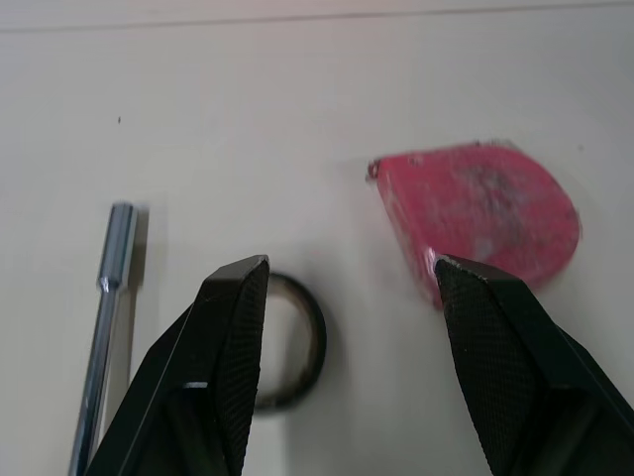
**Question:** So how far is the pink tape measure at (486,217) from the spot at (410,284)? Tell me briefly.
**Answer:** Looks like 34 mm.

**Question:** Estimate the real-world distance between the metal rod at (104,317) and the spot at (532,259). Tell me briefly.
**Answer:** It comes to 134 mm.

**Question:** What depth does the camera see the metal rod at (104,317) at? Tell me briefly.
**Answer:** Looks like 119 mm.

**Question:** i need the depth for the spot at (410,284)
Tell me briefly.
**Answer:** I'd say 137 mm.

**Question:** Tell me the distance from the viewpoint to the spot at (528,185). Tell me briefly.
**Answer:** Looks like 136 mm.

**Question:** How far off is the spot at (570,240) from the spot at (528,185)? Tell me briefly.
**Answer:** My estimate is 23 mm.

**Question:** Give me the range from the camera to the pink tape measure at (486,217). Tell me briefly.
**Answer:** Approximately 129 mm.

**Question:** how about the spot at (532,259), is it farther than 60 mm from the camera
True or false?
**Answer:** True.

